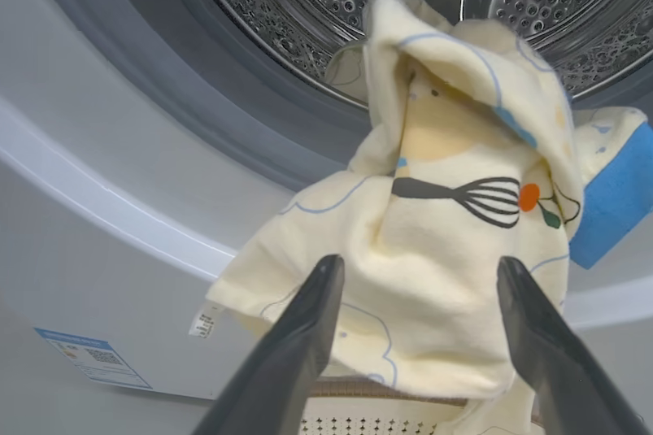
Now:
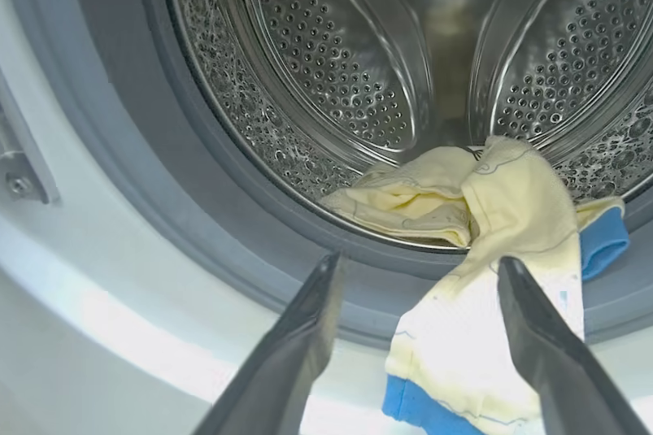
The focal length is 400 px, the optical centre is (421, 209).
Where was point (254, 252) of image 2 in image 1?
[211, 84]
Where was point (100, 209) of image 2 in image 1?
[22, 11]
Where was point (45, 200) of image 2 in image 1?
out of view
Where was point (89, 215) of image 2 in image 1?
[10, 20]
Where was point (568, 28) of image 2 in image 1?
out of view
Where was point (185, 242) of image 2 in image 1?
[126, 62]
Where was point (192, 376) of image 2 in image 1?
[147, 234]
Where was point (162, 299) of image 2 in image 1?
[106, 139]
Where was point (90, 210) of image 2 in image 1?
[10, 14]
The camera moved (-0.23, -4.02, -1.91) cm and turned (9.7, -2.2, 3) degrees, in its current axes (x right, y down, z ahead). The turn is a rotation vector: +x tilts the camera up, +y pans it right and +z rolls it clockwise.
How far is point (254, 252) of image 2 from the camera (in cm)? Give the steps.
Match in image 1: (211, 84)
Lens distortion: small
Without the rotation = (211, 84) rotated by (-9.7, 2.2, -3) degrees = (233, 167)
Shift in y = 167 - 252 = -85 px
Pixels from centre = 167 - 209 = -42 px
Depth = (focal length × move down - pixels from centre × move ahead) / shift = (400 × (-4.02) - (-42) × (-1.91)) / (-85) = (-1608 - 80.22) / (-85) = -1688.22 / (-85) = 19.9 cm
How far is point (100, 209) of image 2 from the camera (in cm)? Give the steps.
Match in image 1: (22, 11)
Lens distortion: too large to triangulate
Depth ≈ 17.0 cm
